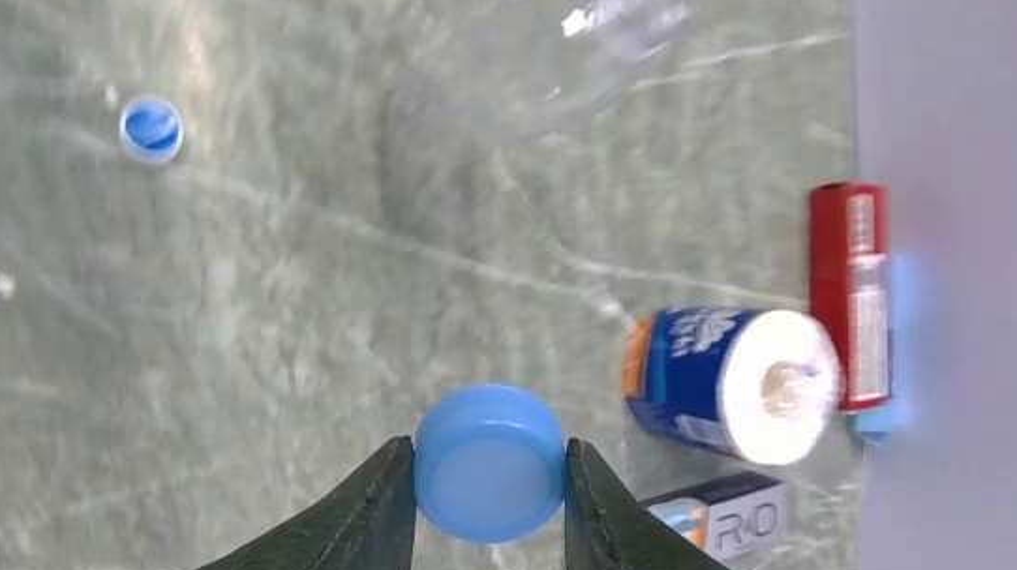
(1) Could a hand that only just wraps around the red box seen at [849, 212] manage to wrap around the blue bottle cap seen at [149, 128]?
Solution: yes
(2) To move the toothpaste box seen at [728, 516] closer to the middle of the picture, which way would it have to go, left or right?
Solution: left
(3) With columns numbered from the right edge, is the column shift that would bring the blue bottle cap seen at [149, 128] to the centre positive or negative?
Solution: negative
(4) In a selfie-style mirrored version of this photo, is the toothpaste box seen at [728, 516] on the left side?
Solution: yes
